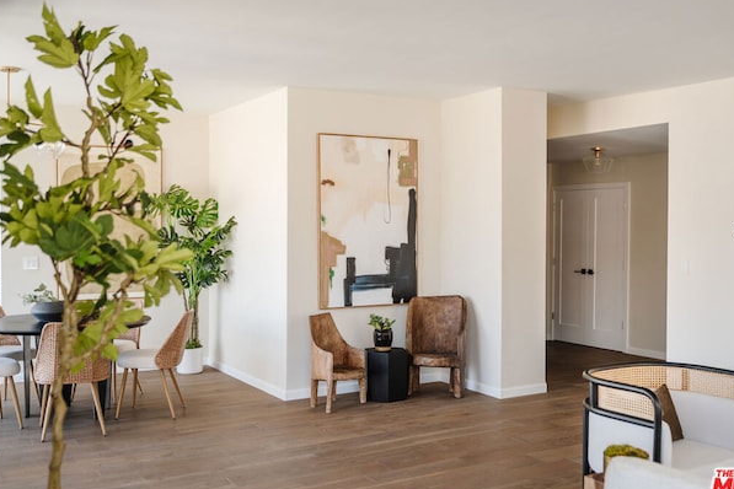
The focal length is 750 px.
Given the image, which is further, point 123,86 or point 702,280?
point 702,280

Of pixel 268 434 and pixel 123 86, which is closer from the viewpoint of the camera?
pixel 123 86

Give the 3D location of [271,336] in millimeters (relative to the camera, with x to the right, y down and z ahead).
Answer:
(-854, 816, 6676)

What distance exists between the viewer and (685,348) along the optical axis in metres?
6.14

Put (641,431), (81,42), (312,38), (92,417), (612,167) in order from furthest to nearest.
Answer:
(612,167) → (92,417) → (312,38) → (641,431) → (81,42)

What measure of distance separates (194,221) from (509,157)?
316cm

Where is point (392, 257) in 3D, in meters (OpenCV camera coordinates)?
(0.24, 0.12, 6.91)

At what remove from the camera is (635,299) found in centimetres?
890

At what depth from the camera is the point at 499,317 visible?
645 centimetres

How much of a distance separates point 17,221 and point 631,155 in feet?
27.2

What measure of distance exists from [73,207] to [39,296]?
19.3ft

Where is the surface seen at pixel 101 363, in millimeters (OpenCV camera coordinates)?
(-1881, 840, 5321)

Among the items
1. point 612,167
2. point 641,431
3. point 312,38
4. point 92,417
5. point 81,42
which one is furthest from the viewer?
point 612,167

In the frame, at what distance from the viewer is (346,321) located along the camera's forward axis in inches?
264

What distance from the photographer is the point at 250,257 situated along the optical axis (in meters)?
7.09

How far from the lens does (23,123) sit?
1.75 m

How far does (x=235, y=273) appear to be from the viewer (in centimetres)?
742

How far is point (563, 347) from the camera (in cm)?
938

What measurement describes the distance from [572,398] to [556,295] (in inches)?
145

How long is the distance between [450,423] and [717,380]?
2272 mm

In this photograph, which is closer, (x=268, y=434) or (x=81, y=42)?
(x=81, y=42)

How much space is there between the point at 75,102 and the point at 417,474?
4927 millimetres

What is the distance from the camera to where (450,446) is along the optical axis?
5.00 m
